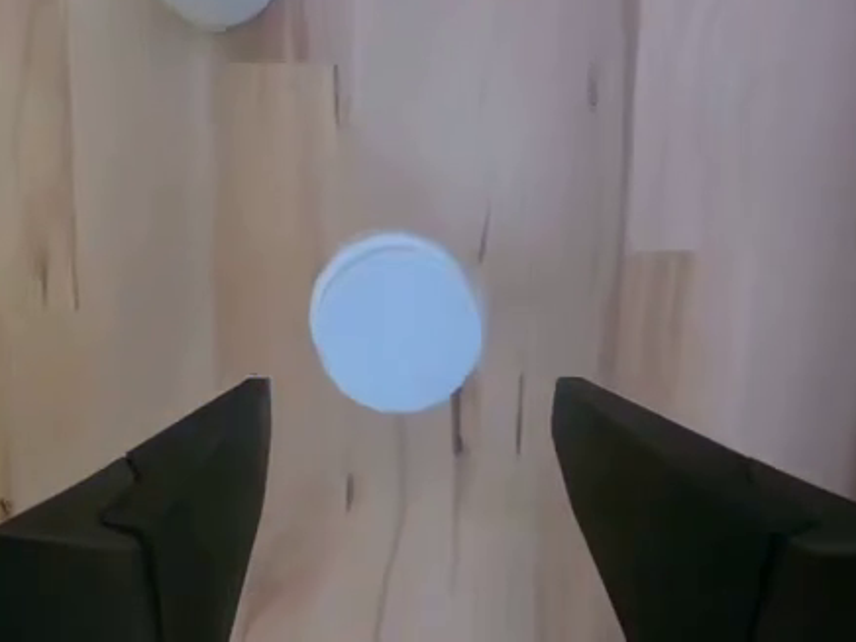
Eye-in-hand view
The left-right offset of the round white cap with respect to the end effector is 2 mm to the left.
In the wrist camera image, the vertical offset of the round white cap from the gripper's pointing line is 2 mm up.
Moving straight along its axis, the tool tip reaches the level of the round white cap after 29 mm.
